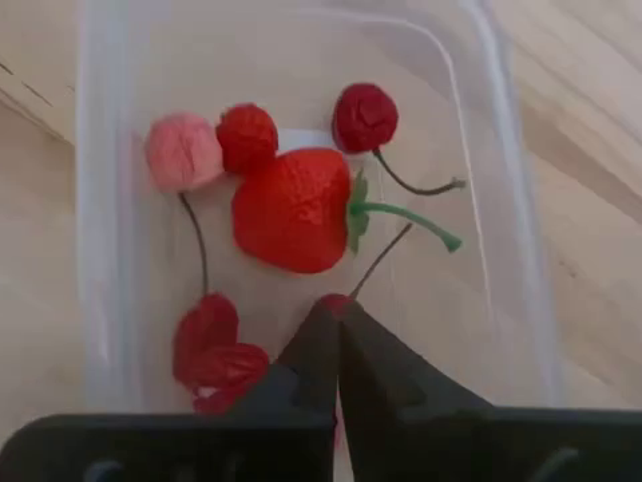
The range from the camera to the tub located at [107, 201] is 148 mm.
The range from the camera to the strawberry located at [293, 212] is 133 mm.
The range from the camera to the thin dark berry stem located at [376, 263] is 176 mm.
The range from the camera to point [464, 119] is 202 mm.
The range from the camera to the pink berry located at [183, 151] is 135 mm.
